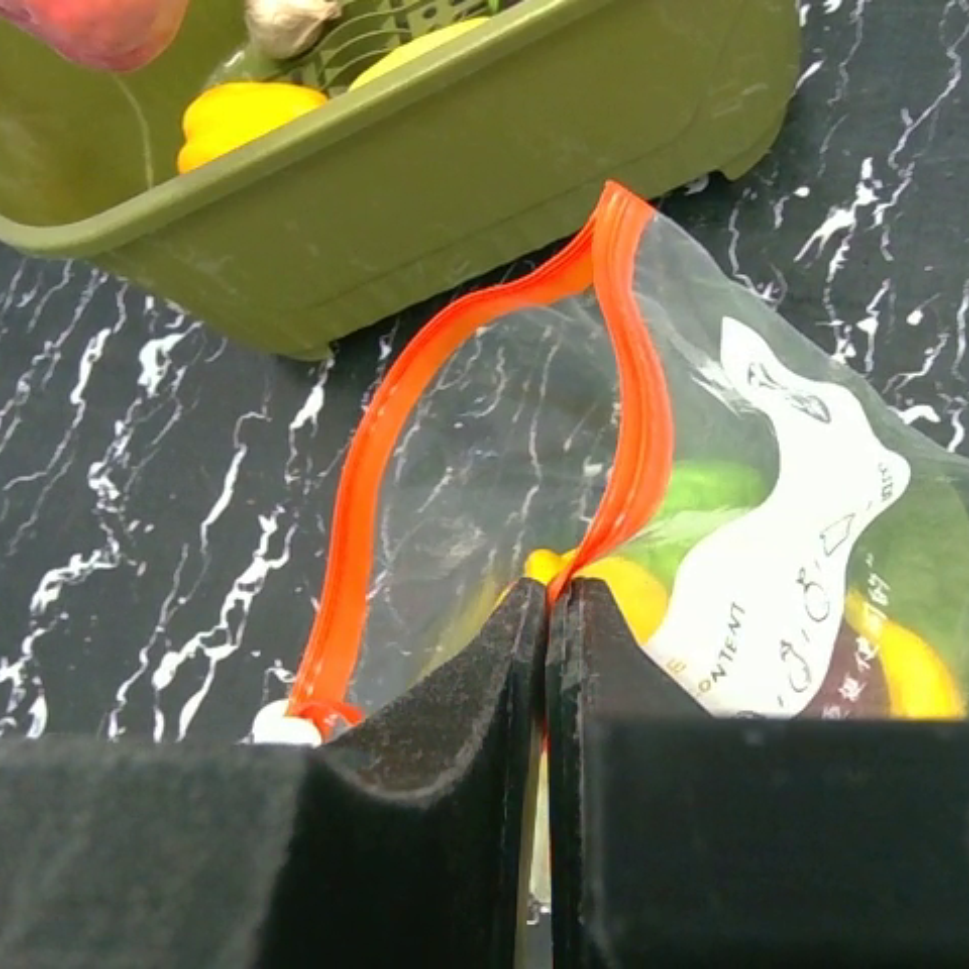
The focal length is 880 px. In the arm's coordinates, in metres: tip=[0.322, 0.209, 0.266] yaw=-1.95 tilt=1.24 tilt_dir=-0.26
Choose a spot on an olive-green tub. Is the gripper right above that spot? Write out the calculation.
Olive-green tub: at (431, 176)
Spot straight below the gripper: (762, 717)
Gap right in the image ≈ -0.108 m
Gap up in the image ≈ 0.219 m
Image right, in the arm's axes = (cos(yaw), sin(yaw)) = (cos(-1.95), sin(-1.95)) = (-0.370, -0.929)
Image up, in the arm's axes = (-sin(yaw), cos(yaw)) = (0.929, -0.370)
Move = gap right * image right + gap up * image up = -0.108 * (-0.370, -0.929) + 0.219 * (0.929, -0.370) = (0.243, 0.019) m
Goal = tip + move = (0.322, 0.209) + (0.243, 0.019) = (0.565, 0.228) m
Length of the move = sqrt(0.243^2 + 0.019^2) = 0.244 m
Lined up (within 0.02 m)? 0.244 >= 0.02, so no
